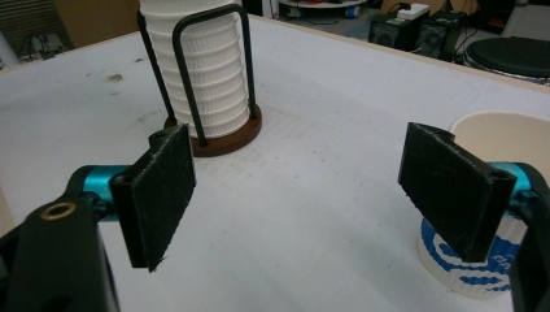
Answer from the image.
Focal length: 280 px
Looking through the camera, the cup at column 500, row 139 is about 16 centimeters away.
A straight line from the cup at column 500, row 139 to the spot at column 385, row 152 would be 11 centimeters long.
Looking through the camera, the spot at column 256, row 290 is about 18 centimeters away.
